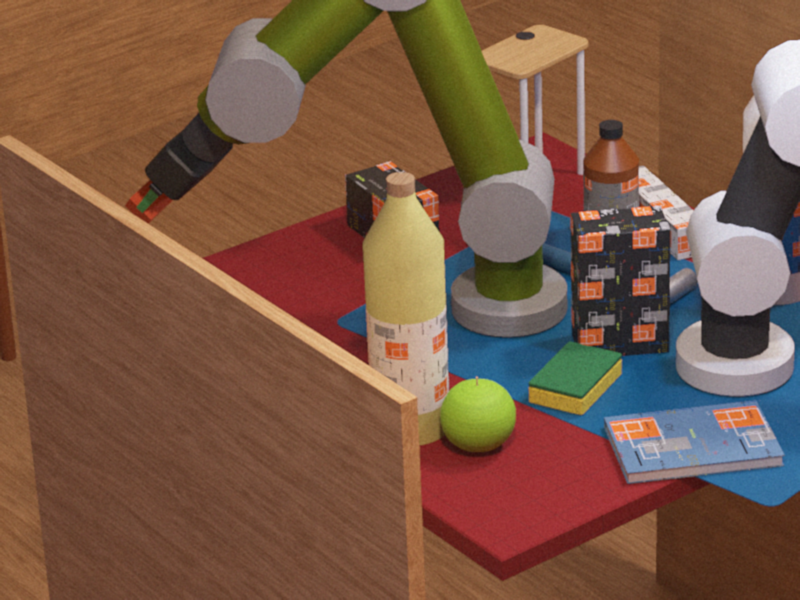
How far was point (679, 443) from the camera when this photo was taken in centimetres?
310.3

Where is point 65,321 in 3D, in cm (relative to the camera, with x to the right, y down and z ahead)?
(-39.4, 2.5, 332.5)

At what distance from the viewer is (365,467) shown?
112.29 inches

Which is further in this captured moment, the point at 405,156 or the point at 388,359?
the point at 405,156

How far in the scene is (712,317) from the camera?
10.522 feet

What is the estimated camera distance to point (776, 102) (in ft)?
9.994

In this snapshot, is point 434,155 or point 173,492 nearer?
point 173,492

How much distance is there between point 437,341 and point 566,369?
0.197 m

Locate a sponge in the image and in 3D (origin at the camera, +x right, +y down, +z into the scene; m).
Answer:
[575,378], at (0.199, 0.089, 3.209)

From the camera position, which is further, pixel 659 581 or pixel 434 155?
pixel 434 155

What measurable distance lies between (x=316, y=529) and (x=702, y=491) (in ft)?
4.373

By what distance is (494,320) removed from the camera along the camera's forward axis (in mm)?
3340

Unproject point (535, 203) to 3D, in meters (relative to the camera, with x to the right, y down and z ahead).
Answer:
(0.157, -0.112, 3.273)

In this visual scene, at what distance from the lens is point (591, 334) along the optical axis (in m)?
3.285

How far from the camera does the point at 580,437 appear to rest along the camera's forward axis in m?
3.152

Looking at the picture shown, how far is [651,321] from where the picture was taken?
3285 mm

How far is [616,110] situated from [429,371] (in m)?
2.854

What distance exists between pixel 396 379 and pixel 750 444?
39.5cm
